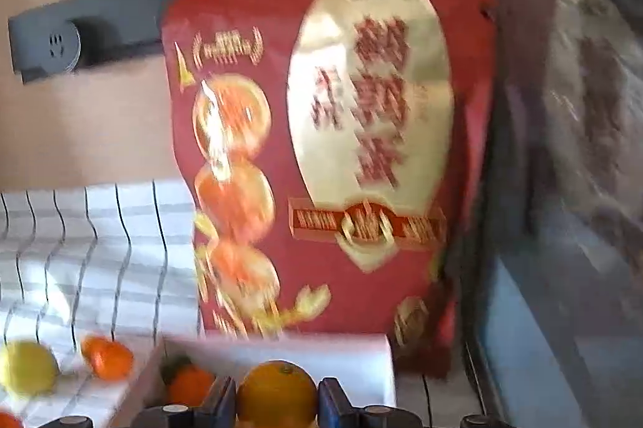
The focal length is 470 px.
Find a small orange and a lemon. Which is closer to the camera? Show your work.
Small orange: at (277, 396), depth: about 12.7 cm
Lemon: at (27, 368), depth: about 39.9 cm
Comparison: 12.7 < 39.9
Closer to the camera: small orange
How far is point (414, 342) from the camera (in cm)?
37.8
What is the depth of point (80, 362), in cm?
47.2
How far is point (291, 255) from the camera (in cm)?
37.1
